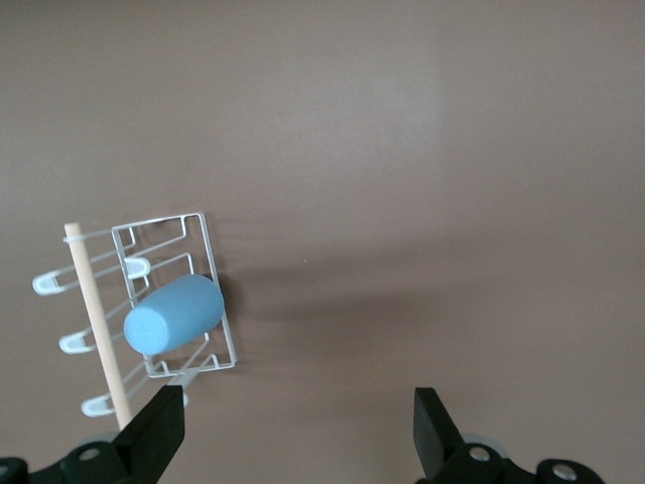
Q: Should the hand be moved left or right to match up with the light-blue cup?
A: Left
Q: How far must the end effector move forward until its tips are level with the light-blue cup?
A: ~0.26 m
